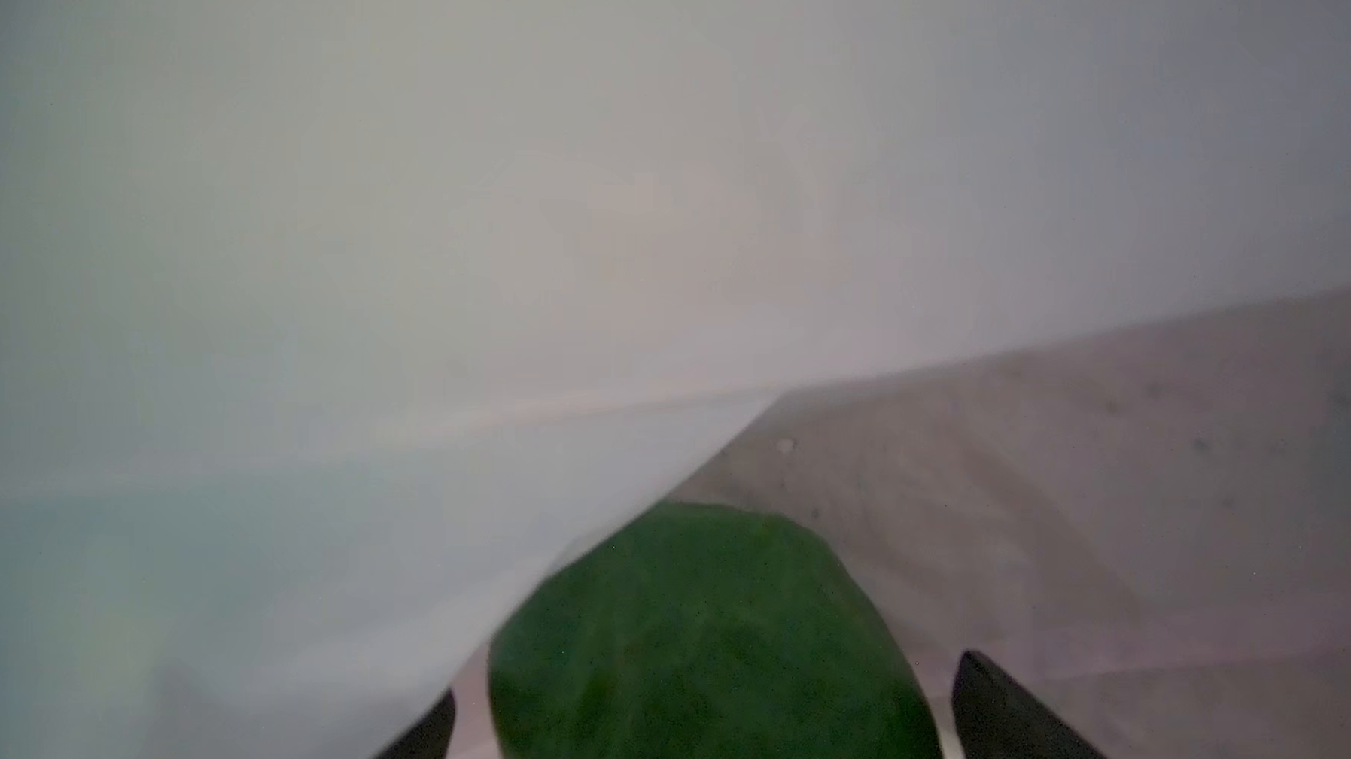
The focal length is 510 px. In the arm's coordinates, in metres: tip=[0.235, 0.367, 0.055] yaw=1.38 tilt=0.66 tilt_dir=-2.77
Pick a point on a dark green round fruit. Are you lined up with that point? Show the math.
Dark green round fruit: pixel (701, 677)
Going straight down, the gripper lands at: (689, 681)
Error right in the picture ~ 0.006 m
Error up in the picture ~ 0.005 m
Picture right, in the arm's axes = (cos(yaw), sin(yaw)) = (cos(1.38), sin(1.38)) = (0.190, 0.982)
Picture up, in the arm's axes = (-sin(yaw), cos(yaw)) = (-0.982, 0.190)
Move = error right * picture right + error up * picture up = 0.006 * (0.190, 0.982) + 0.005 * (-0.982, 0.190) = (-0.004, 0.007) m
Target = tip + move = (0.235, 0.367) + (-0.004, 0.007) = (0.231, 0.374) m
Length of the move = sqrt((-0.004)**2 + 0.007**2) = 0.008 m
Lined up (within 0.02 m)? 0.008 < 0.02, so yes
